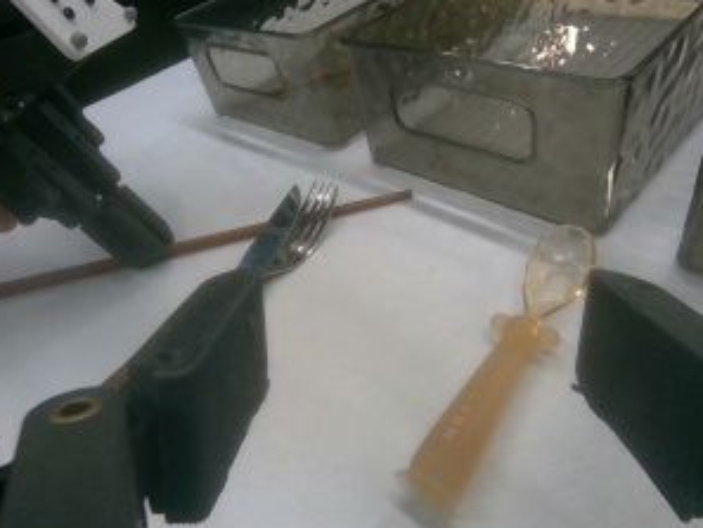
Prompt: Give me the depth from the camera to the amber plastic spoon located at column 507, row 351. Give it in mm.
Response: approximately 189mm

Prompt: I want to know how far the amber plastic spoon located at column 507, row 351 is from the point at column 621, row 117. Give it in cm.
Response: approximately 10.0cm

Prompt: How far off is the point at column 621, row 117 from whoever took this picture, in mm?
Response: approximately 193mm

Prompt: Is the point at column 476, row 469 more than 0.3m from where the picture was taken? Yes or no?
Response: no

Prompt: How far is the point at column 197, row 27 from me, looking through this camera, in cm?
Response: approximately 36.4cm

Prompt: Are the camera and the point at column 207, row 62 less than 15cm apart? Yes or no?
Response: no

